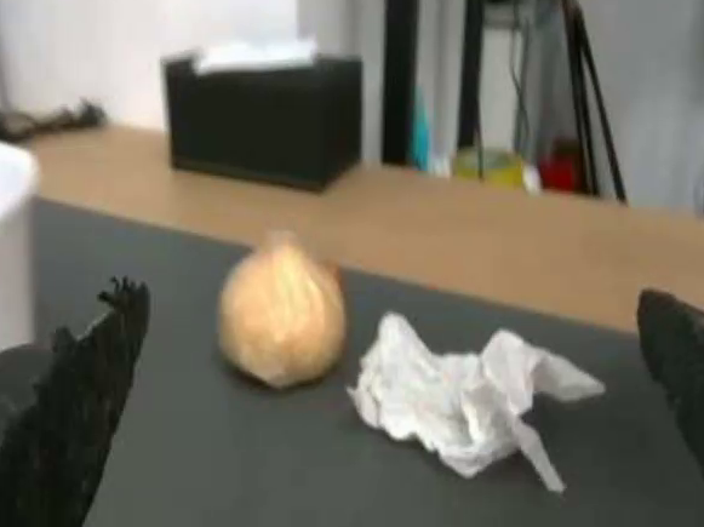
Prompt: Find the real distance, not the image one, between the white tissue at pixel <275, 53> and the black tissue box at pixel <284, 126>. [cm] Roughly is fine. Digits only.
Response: 6

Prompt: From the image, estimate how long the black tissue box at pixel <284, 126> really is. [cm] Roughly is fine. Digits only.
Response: 23

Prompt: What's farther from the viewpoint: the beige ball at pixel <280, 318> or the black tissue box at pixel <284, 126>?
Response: black tissue box

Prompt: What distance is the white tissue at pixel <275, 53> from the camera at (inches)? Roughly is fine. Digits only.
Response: 26

